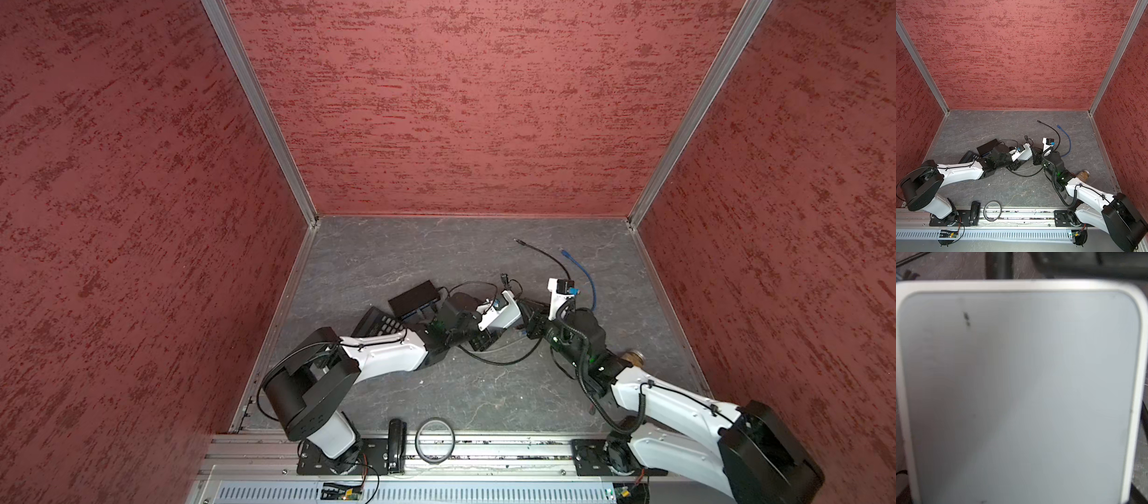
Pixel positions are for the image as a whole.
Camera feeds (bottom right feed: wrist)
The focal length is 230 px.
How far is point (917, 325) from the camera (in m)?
0.060
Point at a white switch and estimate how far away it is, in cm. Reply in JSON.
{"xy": [1018, 416], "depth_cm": 6.5}
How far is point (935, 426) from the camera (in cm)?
6.6
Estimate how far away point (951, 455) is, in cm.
6.8
